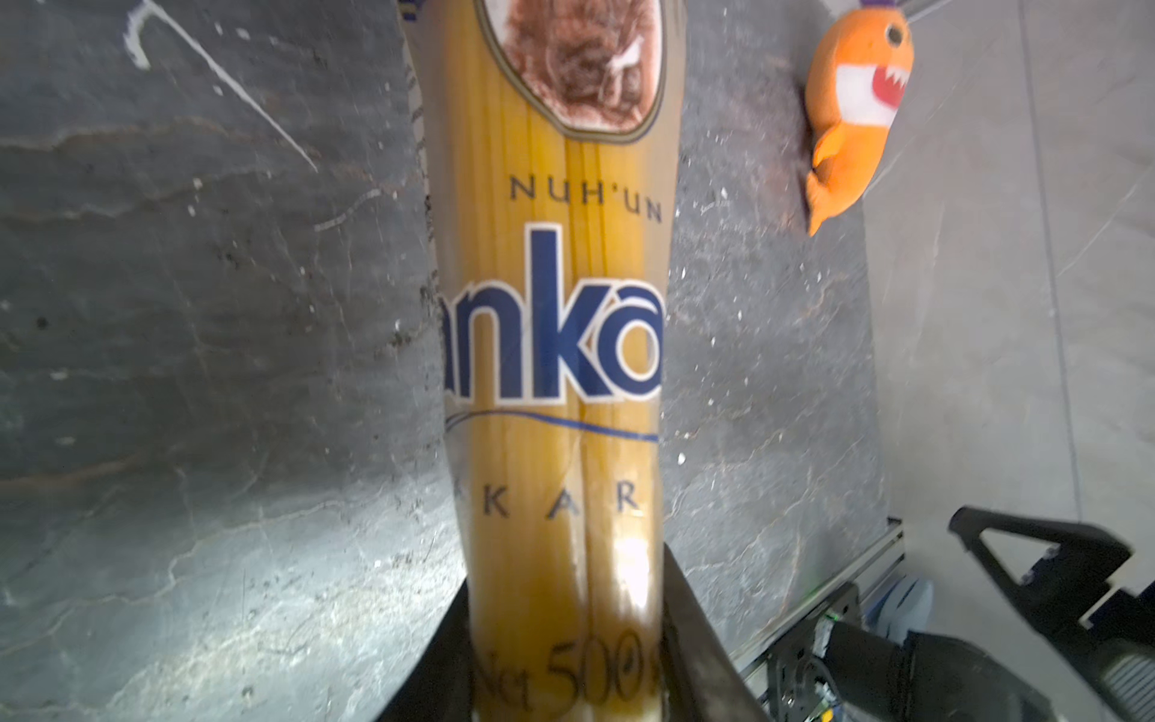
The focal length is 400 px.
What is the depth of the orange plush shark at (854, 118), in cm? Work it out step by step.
Actual size ≈ 9.4 cm
Edges: (806, 102), (888, 130)
Size in the image = √((888 − 806)² + (130 − 102)²) = 87 px
Depth = focal length × actual size ÷ size in the image = 400 × 9.4 ÷ 87 = 43.2 cm
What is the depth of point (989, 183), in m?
0.549
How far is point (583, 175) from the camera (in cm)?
6.0
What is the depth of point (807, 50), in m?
0.524
